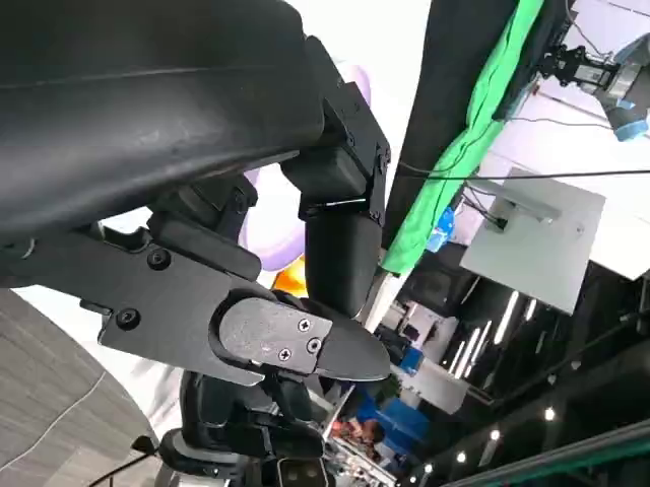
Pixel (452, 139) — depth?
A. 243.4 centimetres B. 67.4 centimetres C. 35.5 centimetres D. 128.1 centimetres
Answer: B
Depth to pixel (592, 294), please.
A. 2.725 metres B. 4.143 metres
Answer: B
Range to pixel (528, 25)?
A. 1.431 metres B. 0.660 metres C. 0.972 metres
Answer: B
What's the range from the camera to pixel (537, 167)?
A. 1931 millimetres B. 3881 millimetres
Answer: A
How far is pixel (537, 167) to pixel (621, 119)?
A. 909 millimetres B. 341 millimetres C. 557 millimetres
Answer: A
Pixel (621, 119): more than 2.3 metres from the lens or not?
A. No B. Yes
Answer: A
